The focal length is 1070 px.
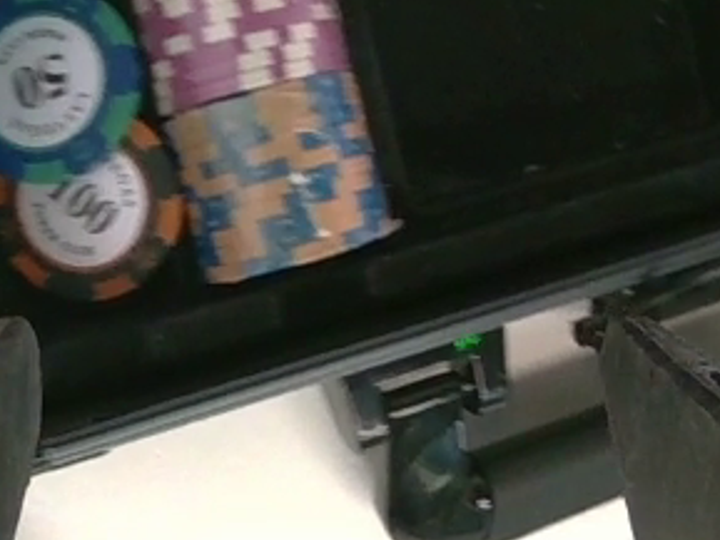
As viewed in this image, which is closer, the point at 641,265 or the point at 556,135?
the point at 641,265

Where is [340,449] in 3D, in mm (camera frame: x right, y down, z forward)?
(-5, 42, 255)

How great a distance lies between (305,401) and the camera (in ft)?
0.827

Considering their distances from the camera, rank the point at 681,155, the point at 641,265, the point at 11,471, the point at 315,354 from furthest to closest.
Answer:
the point at 681,155 > the point at 641,265 > the point at 315,354 > the point at 11,471

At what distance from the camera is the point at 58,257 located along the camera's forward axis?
0.214 meters

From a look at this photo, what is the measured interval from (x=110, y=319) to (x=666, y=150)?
131 mm

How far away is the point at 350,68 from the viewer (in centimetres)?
21.3

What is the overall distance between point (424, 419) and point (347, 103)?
6.6 centimetres

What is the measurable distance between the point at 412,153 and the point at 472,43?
3.2cm

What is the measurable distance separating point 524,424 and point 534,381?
0.011 metres

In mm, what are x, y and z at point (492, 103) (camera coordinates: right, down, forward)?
(31, -40, 254)

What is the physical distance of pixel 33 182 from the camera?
0.693 feet

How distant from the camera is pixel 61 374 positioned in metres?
0.196

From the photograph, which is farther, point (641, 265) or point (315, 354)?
point (641, 265)

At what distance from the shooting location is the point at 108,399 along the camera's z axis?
0.636 feet

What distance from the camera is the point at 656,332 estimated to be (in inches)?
5.30

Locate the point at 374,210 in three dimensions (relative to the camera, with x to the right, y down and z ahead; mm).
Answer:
(3, -12, 209)

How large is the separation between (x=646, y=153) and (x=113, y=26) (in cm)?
12.4

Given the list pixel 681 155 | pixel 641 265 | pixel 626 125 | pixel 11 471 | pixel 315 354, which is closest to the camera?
pixel 11 471

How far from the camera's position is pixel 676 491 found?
12.1cm

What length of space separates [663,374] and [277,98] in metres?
0.100

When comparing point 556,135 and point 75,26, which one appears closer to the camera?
point 75,26

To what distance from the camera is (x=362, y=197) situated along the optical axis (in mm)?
207
